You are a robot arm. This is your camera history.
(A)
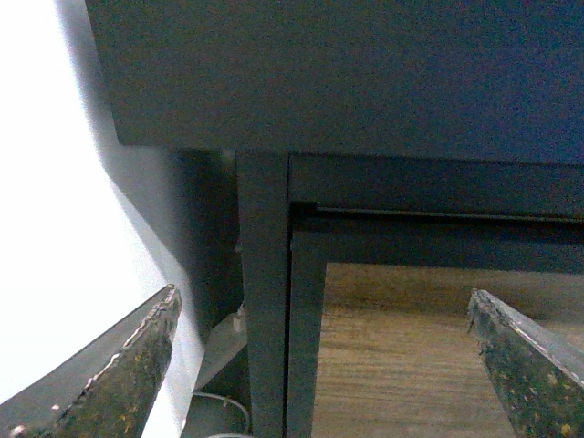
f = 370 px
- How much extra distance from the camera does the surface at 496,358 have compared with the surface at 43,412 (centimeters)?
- 2.9 cm
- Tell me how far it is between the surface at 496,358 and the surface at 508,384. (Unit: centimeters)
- 0.6 cm
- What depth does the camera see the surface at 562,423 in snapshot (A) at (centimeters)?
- 7.1 cm
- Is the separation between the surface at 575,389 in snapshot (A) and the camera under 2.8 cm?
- no
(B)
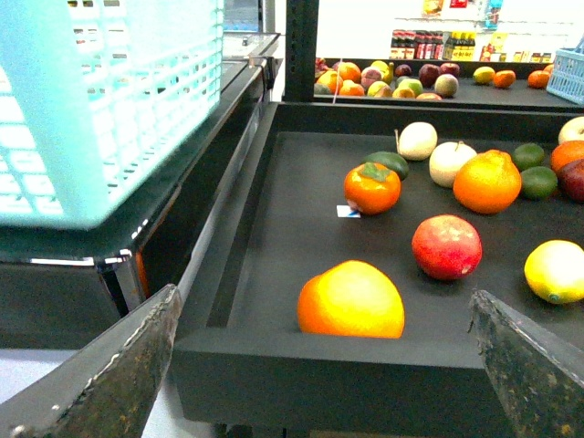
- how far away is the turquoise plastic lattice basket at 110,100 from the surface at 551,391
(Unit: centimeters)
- 22.8 cm
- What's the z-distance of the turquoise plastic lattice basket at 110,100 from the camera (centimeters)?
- 20.4 cm
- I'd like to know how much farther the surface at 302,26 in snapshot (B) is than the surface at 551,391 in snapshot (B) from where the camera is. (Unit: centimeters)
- 106.6 cm
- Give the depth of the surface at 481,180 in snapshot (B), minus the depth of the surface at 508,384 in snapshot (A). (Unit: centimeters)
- 49.4 cm
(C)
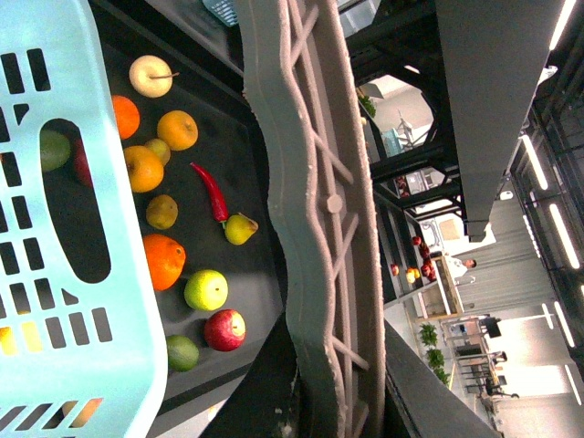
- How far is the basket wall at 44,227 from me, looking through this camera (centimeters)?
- 22.7 cm
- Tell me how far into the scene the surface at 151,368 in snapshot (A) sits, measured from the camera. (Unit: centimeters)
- 8.4 cm
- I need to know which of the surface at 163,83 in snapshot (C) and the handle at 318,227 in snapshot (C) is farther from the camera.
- the surface at 163,83 in snapshot (C)
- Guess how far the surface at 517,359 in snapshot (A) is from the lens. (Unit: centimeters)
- 8.1 cm
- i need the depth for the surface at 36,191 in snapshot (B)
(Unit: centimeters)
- 18.5 cm
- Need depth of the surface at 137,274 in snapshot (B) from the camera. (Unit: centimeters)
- 19.7 cm
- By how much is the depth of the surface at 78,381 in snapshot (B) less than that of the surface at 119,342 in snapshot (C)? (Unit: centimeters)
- 16.4 cm
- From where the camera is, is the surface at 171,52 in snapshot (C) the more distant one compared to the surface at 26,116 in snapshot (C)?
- yes
